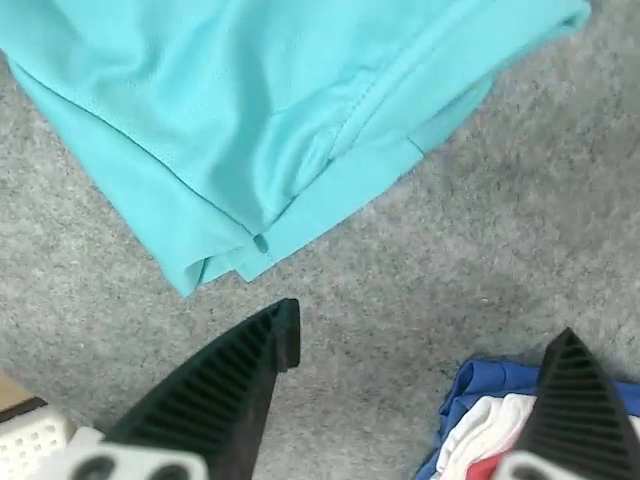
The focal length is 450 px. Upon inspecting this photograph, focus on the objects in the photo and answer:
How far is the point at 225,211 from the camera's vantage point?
20.3 centimetres

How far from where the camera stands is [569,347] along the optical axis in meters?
0.10

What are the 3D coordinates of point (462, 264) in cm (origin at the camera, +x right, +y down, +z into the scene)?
(6.7, 1.2, 22.7)

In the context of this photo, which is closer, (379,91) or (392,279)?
(379,91)

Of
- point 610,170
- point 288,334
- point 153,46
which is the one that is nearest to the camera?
point 288,334

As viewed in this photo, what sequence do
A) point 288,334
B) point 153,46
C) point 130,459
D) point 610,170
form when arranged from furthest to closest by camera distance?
point 610,170
point 153,46
point 288,334
point 130,459

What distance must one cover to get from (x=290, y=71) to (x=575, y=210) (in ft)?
0.49

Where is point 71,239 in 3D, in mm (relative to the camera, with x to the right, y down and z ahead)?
(-124, 0, 217)

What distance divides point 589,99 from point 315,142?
12.1 cm

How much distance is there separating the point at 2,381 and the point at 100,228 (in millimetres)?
119

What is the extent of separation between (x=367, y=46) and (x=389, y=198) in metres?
0.07

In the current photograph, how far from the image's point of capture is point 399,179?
8.23 inches

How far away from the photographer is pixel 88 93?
18.0 centimetres

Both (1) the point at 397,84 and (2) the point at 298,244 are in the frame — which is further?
(2) the point at 298,244

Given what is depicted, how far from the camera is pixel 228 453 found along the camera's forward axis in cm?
8.1

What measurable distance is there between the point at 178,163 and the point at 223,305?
0.08 meters

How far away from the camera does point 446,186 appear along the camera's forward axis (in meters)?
0.21

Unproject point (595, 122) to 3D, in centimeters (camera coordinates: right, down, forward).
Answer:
(11.9, -5.3, 20.2)

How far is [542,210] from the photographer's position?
0.712ft

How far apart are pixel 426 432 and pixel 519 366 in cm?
7.0

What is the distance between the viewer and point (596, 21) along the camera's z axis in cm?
18.5

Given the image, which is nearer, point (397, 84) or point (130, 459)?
point (130, 459)

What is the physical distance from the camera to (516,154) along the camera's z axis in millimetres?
207
